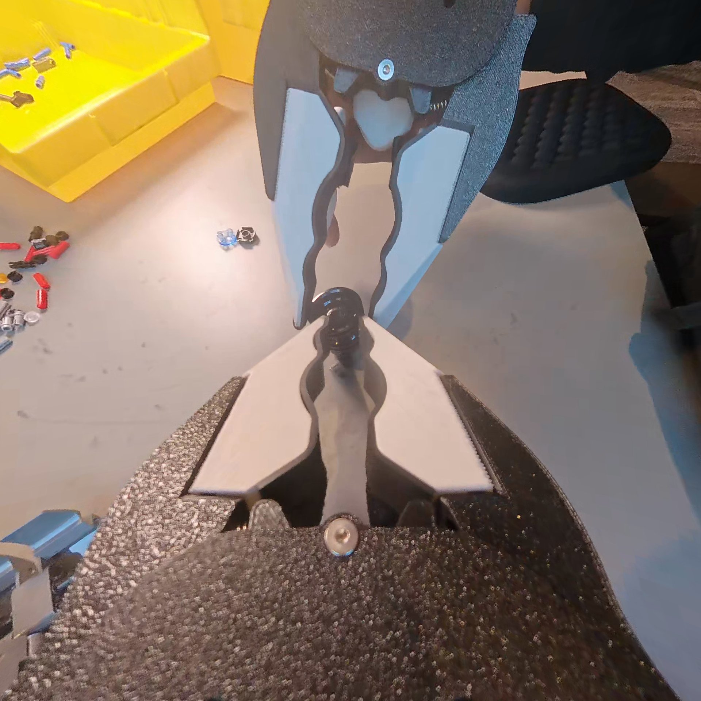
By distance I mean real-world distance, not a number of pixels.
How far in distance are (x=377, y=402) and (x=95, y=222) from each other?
29.5cm

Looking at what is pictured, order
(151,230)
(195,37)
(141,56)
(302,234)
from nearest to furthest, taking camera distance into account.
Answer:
(302,234), (151,230), (195,37), (141,56)

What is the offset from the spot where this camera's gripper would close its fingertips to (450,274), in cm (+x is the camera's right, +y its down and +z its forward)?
(7.3, -4.2, 6.4)

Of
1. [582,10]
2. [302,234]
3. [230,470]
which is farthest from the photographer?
[582,10]

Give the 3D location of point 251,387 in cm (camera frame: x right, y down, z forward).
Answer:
(-3.1, 1.1, 9.1)

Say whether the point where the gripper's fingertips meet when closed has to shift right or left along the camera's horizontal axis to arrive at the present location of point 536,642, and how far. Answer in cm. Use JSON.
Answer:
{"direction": "right", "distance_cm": 2.6}

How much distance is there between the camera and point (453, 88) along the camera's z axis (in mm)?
108

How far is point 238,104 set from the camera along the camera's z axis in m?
0.318

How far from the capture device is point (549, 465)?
0.160m

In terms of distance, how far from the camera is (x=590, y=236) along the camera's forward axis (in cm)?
22.7

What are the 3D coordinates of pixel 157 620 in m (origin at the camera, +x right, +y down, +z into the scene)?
(-0.028, 0.039, 0.043)

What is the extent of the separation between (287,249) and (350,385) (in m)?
0.087

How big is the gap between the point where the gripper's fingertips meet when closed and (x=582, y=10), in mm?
234

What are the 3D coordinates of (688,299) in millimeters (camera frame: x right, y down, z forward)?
(208, -31, 181)

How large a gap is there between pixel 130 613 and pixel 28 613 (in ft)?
0.507

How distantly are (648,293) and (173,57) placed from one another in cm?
42.4

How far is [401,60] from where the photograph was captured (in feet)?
0.334

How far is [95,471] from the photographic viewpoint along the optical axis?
165mm

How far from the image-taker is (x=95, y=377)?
7.44 inches

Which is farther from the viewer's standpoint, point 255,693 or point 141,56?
point 141,56

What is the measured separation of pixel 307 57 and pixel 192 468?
14.2 centimetres

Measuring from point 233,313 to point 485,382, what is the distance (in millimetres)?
174

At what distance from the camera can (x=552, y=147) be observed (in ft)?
0.788

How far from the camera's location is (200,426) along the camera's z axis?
3.07 inches

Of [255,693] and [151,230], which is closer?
[255,693]

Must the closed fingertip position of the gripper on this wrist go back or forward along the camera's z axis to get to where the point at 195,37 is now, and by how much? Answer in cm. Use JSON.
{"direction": "forward", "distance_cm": 12.2}

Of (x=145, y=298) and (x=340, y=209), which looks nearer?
(x=145, y=298)
